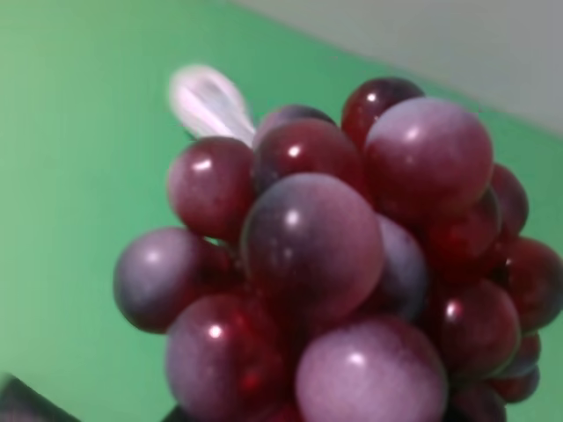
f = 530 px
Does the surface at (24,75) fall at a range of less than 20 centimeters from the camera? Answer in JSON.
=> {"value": false}
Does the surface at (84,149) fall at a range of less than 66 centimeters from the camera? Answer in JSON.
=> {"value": true}
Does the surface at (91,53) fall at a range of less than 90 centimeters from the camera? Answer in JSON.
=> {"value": true}
